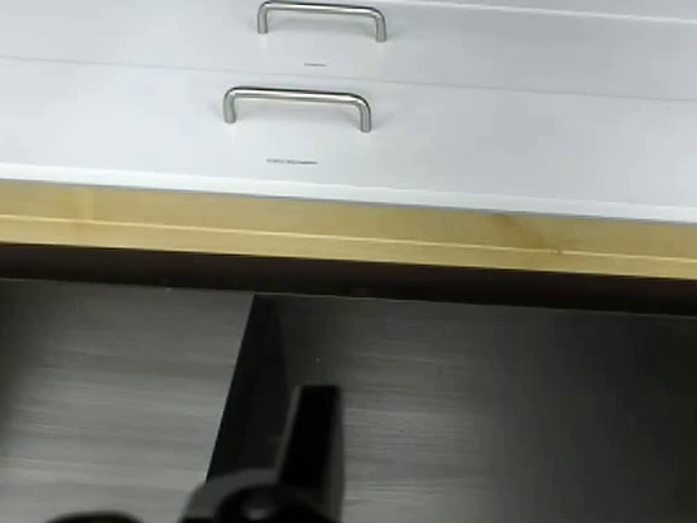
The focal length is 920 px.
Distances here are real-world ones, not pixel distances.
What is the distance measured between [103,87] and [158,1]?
146mm

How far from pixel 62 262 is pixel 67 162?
80 mm

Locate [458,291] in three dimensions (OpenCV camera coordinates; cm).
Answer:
(7.1, 2.0, 59.1)

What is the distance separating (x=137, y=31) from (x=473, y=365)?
41.6 centimetres

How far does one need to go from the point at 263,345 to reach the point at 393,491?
0.730ft

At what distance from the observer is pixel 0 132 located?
27.47 inches

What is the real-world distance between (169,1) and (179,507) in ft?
1.470

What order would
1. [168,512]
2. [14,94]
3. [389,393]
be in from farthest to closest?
[168,512] > [14,94] > [389,393]

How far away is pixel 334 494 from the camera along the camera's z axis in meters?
0.136

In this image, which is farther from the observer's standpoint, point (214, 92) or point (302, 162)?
point (214, 92)

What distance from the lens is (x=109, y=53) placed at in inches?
30.86

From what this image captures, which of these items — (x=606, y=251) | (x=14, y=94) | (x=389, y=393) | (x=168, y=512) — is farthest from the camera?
(x=168, y=512)

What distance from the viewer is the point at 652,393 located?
0.636 m

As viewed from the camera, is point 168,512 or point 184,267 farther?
point 168,512

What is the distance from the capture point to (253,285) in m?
0.601

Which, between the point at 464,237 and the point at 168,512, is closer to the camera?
the point at 464,237

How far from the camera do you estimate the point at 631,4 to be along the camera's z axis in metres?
0.864

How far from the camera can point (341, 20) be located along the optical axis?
831 millimetres

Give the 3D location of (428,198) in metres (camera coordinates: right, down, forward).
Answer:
(0.055, -0.043, 0.637)

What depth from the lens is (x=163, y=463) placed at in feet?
2.482

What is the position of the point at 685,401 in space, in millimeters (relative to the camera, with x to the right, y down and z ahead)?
(242, 101, 639)

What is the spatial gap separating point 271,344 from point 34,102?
0.913 ft

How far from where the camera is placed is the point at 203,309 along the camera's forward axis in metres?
0.617
